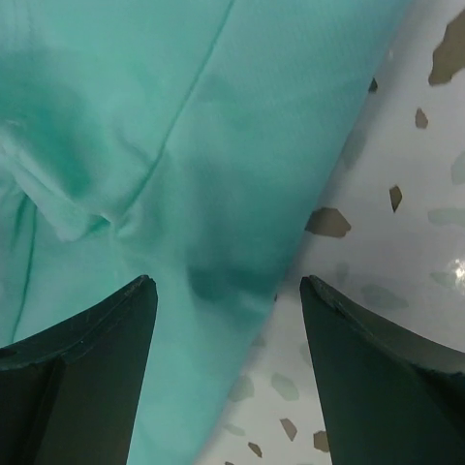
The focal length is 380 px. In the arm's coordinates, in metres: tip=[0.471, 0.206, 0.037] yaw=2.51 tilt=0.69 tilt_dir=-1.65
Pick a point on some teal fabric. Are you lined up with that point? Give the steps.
Teal fabric: at (103, 142)
Where the gripper would land if lowered straight down: (237, 274)
Error right in the picture ≈ -0.055 m
Error up in the picture ≈ 0.053 m
Picture right, in the arm's axes = (cos(yaw), sin(yaw)) = (cos(2.51), sin(2.51)) = (-0.807, 0.590)
Picture up, in the arm's axes = (-sin(yaw), cos(yaw)) = (-0.590, -0.807)
Move = error right × picture right + error up × picture up = -0.055 × (-0.807, 0.590) + 0.053 × (-0.590, -0.807) = (0.013, -0.075) m
Goal = tip + move = (0.471, 0.206) + (0.013, -0.075) = (0.484, 0.131) m
Distance to move = √(0.013² + (-0.075)²) = 0.076 m
Lined up (within 0.02 m)? 0.076 ≥ 0.02, so no
